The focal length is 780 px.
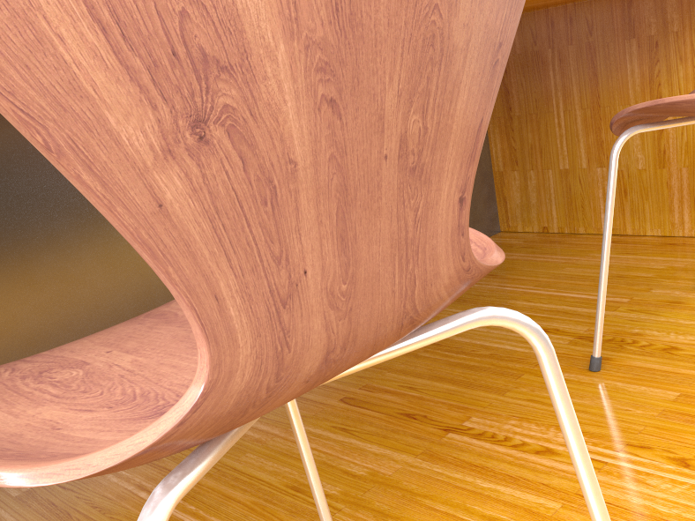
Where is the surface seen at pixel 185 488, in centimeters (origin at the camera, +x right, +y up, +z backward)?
(-7, -10, -34)

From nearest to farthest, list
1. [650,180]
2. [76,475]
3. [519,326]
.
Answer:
[76,475]
[519,326]
[650,180]

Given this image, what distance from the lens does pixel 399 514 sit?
3.04 feet

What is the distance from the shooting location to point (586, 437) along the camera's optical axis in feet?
3.37

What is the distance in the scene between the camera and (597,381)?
1179mm

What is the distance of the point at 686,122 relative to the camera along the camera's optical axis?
1.16 m

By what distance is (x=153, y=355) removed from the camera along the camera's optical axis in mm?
501

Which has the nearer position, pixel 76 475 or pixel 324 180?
pixel 76 475

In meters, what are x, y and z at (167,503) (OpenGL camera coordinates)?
(-0.08, -0.10, -0.33)

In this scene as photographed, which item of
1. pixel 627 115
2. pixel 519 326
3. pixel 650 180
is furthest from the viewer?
pixel 650 180

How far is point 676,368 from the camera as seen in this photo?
117cm

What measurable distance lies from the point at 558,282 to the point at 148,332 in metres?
1.25

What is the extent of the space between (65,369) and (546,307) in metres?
1.18

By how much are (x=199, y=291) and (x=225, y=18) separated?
0.10 m

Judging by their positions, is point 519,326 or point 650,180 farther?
point 650,180

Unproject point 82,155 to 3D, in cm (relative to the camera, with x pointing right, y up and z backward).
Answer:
(-9, 4, -27)

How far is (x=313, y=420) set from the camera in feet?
4.00

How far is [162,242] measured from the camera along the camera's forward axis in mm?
296

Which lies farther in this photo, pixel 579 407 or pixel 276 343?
pixel 579 407

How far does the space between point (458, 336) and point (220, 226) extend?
1.19 meters

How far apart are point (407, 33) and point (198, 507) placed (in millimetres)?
823

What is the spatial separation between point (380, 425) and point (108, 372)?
728 mm

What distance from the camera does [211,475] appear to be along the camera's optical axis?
1.10 metres
